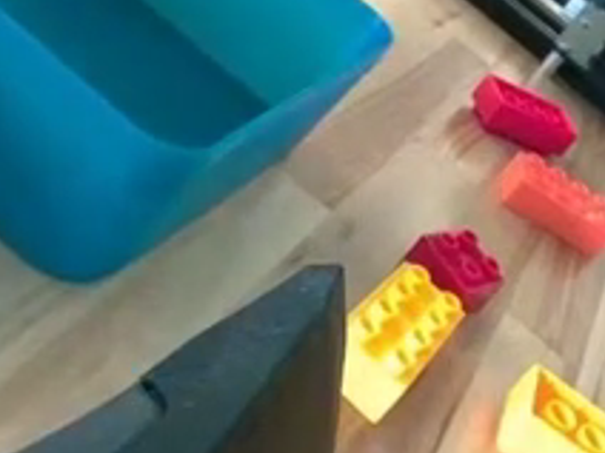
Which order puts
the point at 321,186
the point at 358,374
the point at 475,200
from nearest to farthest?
the point at 358,374
the point at 321,186
the point at 475,200

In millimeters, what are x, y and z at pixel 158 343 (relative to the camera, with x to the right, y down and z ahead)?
(-42, 35, 298)

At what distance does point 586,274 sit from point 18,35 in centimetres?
32.9

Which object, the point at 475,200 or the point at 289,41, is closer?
the point at 289,41

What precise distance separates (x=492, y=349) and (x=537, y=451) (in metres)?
0.06

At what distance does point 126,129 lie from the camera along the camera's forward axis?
0.821 feet

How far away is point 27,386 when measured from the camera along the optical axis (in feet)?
0.87

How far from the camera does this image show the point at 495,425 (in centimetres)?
35.3

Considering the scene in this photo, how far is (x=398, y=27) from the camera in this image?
0.59 metres

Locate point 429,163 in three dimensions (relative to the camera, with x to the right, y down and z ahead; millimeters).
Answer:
(67, -33, 478)

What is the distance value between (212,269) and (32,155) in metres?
0.09

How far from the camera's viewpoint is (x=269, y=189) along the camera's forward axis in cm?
38.7

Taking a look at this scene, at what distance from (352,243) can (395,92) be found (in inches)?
6.08

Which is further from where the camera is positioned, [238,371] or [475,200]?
[475,200]

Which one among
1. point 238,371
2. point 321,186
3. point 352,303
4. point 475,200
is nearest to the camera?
point 238,371

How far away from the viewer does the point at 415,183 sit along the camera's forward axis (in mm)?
455

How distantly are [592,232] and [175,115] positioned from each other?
237 mm

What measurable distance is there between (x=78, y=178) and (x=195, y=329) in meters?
0.07

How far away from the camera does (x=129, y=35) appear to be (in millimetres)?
413

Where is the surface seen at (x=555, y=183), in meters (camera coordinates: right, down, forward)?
(0.139, -0.023, 0.494)

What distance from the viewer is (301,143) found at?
411mm

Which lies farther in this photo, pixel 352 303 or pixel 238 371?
pixel 352 303

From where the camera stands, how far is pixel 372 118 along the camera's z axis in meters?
0.48
